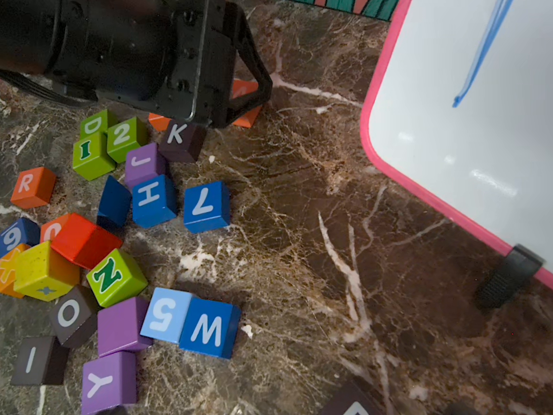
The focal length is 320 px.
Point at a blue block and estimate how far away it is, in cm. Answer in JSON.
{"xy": [208, 215], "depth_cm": 22.8}
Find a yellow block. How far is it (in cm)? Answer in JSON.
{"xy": [44, 273], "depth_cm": 22.8}
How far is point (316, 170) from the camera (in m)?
0.236
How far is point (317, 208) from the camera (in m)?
0.224
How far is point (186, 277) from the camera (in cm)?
23.2
